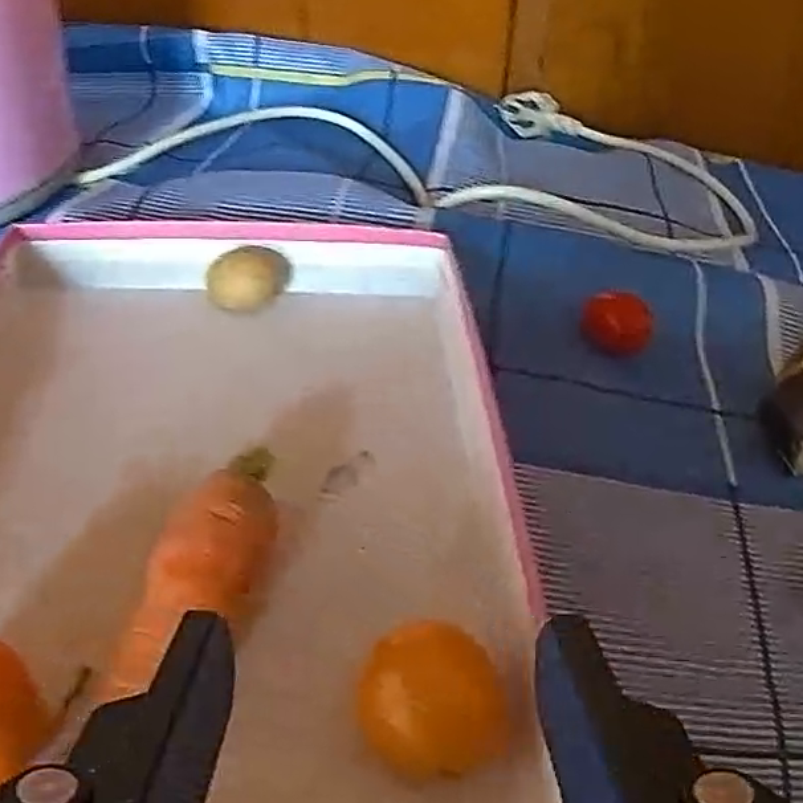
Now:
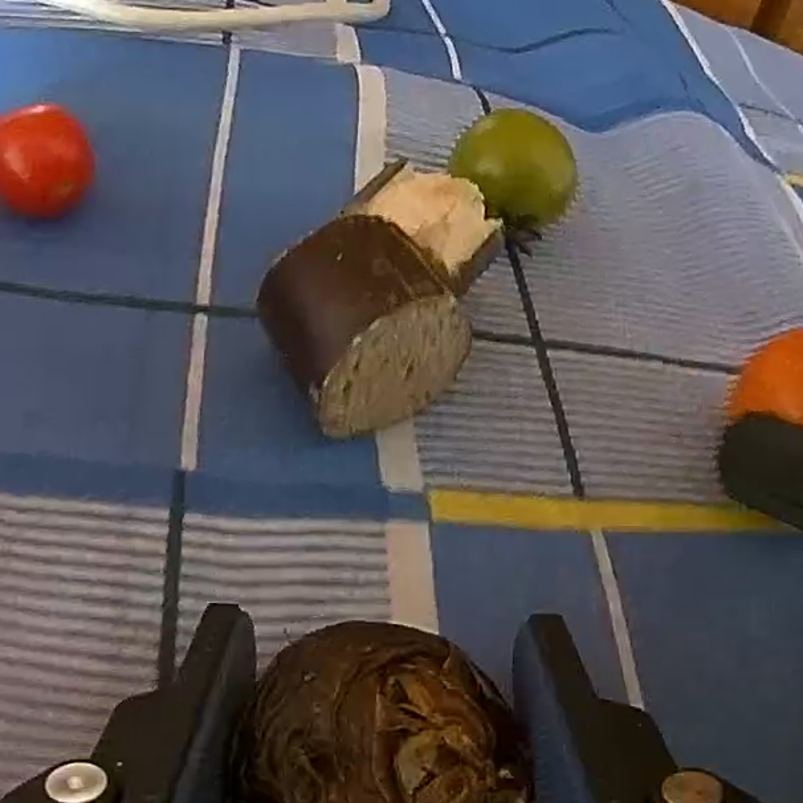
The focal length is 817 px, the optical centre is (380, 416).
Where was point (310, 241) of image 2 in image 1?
[786, 381]
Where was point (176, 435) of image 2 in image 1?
[725, 469]
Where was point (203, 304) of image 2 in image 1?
[717, 409]
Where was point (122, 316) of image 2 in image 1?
[681, 412]
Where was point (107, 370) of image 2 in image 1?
[683, 437]
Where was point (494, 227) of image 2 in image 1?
out of view
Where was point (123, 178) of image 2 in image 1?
[656, 337]
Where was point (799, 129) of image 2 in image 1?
out of view
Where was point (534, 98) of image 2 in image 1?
out of view
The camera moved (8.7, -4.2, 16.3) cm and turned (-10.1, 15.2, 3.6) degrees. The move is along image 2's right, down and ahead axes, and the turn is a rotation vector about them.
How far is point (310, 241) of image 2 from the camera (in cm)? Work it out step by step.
Match in image 1: (786, 381)
Lens distortion: too large to triangulate
Estimated depth ≈ 14.8 cm
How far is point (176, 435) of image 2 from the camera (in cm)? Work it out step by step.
Match in image 1: (725, 469)
Lens distortion: too large to triangulate
Estimated depth ≈ 14.8 cm
